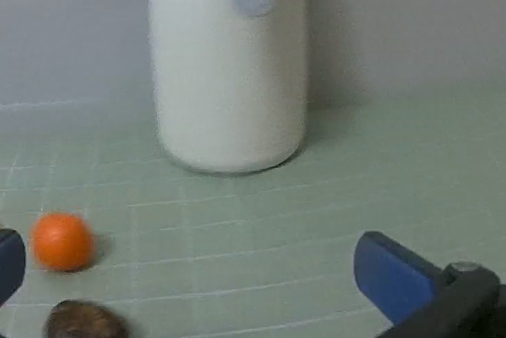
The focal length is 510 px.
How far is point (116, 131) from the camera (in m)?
0.496
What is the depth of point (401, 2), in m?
0.494
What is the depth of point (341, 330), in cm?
25.3
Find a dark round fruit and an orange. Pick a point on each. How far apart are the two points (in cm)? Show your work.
Dark round fruit: at (87, 334), depth ≈ 22.8 cm
Orange: at (60, 238), depth ≈ 29.9 cm
Offset in the image plane ≈ 4.3 cm
Depth offset = 29.9 − 22.8 = 7.1 cm
Total distance = √(offset in the image plane² + depth offset²) = √(4.3² + 7.1²) = 8.3 cm
